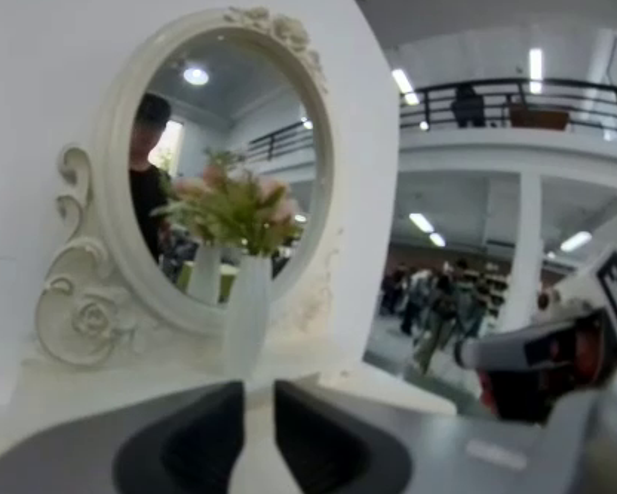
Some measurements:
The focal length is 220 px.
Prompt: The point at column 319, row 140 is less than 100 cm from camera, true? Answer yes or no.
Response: Yes.

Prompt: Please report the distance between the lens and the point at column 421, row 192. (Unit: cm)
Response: Depth: 354.2 cm.

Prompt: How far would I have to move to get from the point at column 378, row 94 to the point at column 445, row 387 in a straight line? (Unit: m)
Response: Estimated: 3.029 m.

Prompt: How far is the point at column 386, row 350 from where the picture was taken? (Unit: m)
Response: The depth is 3.126 m.

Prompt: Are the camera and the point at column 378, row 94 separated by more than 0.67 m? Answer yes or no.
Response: Yes.

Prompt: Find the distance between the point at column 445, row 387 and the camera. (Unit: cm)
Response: 230.5 cm.

